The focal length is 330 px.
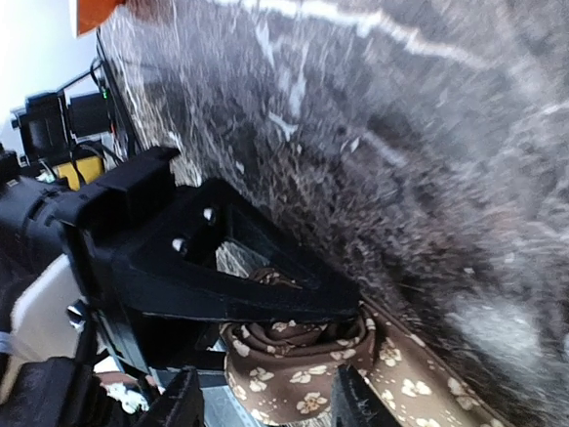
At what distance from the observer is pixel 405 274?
0.099 m

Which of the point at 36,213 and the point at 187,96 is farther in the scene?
the point at 187,96

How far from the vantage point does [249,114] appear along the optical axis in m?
0.147

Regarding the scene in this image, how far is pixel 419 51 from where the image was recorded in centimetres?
7.4

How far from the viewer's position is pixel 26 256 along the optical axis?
128 millimetres

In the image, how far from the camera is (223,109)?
0.165 m

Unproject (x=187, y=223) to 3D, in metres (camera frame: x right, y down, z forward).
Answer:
(-0.035, 0.004, 0.117)

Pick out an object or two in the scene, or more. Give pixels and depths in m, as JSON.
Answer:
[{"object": "roll", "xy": [300, 367], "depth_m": 0.103}]

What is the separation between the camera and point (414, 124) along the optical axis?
3.25 inches

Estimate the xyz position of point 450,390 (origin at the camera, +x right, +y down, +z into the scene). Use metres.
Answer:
(0.053, 0.056, 0.087)

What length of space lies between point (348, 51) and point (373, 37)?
1.0 centimetres

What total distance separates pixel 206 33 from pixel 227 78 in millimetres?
34

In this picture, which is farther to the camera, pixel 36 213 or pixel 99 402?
pixel 36 213

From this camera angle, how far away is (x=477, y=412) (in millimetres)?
80

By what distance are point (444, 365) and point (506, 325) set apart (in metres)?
0.029

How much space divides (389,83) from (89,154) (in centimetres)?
45.0

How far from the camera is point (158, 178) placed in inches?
4.85
